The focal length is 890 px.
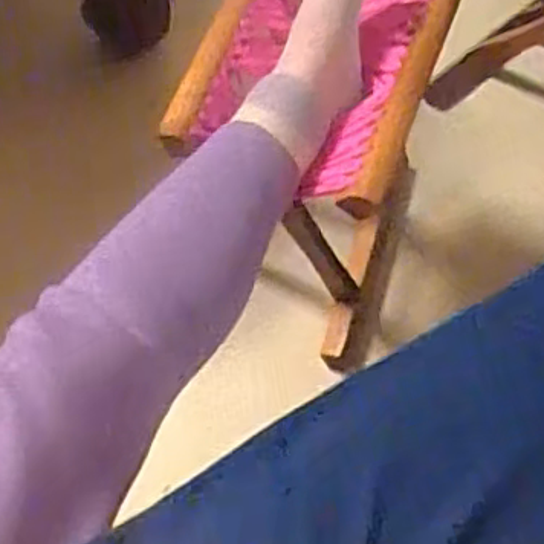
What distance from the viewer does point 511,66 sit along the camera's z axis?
132.3 centimetres

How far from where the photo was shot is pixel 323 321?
1099 mm

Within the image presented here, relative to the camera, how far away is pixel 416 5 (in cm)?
87.3

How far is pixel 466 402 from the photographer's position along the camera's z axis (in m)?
0.567

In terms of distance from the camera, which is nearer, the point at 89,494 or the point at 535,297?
the point at 89,494

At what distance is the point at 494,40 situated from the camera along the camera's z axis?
1.168 m

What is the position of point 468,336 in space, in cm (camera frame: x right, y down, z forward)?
(12.6, 4.1, 58.7)

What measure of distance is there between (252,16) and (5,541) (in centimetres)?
56.8

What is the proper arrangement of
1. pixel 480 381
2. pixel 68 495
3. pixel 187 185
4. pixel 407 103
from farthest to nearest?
pixel 407 103
pixel 187 185
pixel 480 381
pixel 68 495

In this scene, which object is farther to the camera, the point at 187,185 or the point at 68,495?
the point at 187,185

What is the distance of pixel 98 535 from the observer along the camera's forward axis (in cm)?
51.0

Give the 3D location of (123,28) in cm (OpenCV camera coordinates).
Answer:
(-22.8, -37.4, 133.2)

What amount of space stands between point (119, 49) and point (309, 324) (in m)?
0.557

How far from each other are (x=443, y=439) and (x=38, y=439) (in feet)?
0.790

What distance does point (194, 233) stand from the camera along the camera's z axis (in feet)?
2.279

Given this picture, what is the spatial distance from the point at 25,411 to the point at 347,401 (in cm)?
20.0

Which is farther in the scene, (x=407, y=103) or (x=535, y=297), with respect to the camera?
(x=407, y=103)

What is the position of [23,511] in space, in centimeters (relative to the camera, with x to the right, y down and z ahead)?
(-13.4, 12.9, 48.2)

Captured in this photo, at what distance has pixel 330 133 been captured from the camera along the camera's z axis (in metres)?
0.803

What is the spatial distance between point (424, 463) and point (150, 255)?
0.247 meters

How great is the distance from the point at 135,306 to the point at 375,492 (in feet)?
0.696

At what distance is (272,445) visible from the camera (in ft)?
1.824

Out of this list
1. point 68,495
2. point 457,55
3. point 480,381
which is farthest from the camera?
point 457,55
